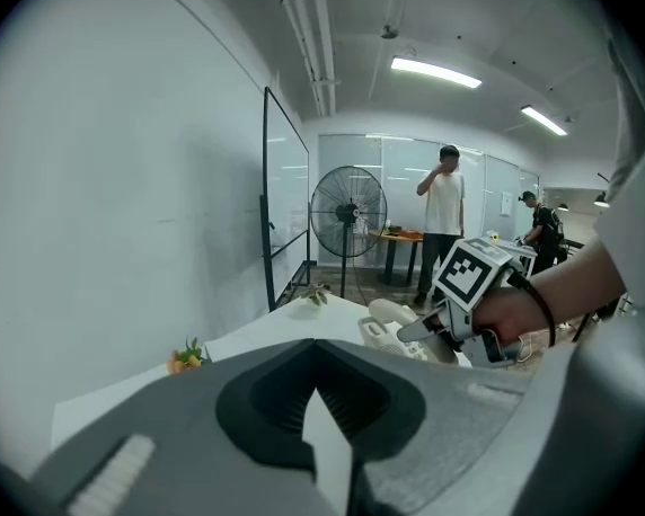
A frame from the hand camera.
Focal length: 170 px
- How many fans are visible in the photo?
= One fan
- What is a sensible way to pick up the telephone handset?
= Grip it gently around its middle and lift, minding any cord.
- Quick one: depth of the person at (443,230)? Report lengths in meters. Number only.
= 1.57
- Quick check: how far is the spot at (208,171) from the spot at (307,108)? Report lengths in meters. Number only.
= 2.73
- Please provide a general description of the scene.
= The photo shows a bright indoor room with white walls, glass panels and ceiling lights, seen over a white table with a telephone and small plants on it. An arm wearing a device with a black-and-white square marker reaches in from the right. In the background, a large fan stands near a person in a white shirt, and another person in dark clothing is farther to the right.
